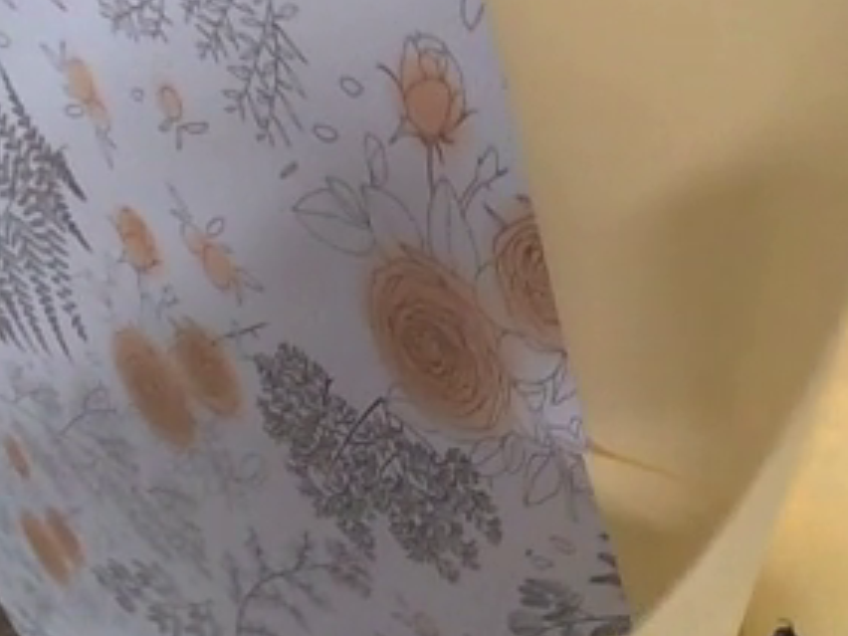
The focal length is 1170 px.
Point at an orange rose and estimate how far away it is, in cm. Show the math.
Pixel: (437, 344)
Edges: (387, 257), (490, 429)
Apparent size = √((490 - 387)² + (429 - 257)²) = 200 px
Physical size ≈ 4.0 cm
Depth = focal length · physical size / apparent size = 1170 · 4.0 / 200 = 23.4 cm
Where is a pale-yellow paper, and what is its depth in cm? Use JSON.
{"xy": [777, 55], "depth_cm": 14.9}
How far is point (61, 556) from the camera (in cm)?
50.4
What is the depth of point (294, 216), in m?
0.25
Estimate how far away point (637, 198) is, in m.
0.18
